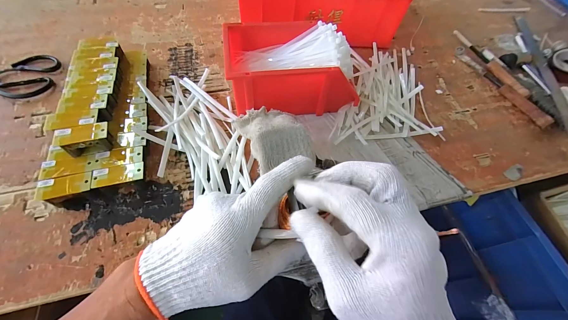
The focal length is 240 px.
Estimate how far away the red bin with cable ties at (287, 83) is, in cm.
47.2
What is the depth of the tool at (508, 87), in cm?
57.9
